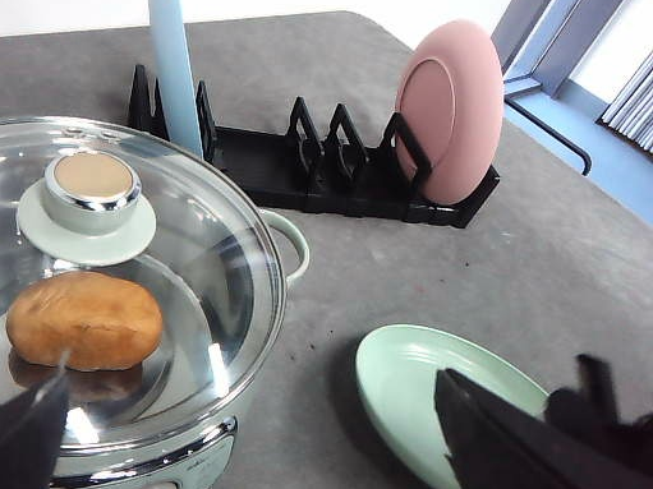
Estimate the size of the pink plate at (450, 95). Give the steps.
Physical size ~ 17.0 cm
Edges: (430, 34), (479, 183)
Size in the image = sqrt((479 - 430)**2 + (183 - 34)**2) = 157 px
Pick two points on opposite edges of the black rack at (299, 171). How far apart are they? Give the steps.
Physical size ~ 10.8 cm
Edges: (335, 212), (350, 119)
Size in the image = sqrt((350 - 335)**2 + (212 - 119)**2) = 94 px
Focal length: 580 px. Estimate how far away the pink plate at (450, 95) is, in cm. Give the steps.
Depth = focal length * physical size / size in the image = 580 * 17.0 / 157 = 62.8 cm
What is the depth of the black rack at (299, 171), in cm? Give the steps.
Depth = focal length * physical size / size in the image = 580 * 10.8 / 94 = 66.6 cm
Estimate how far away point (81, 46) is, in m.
0.75
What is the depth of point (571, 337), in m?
0.62
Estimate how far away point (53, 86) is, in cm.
67.3
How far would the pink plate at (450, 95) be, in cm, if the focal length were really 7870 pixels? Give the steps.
Depth = focal length * physical size / size in the image = 7870 * 17.0 / 157 = 852.2 cm
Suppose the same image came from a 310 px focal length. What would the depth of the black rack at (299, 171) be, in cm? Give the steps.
Depth = focal length * physical size / size in the image = 310 * 10.8 / 94 = 35.6 cm
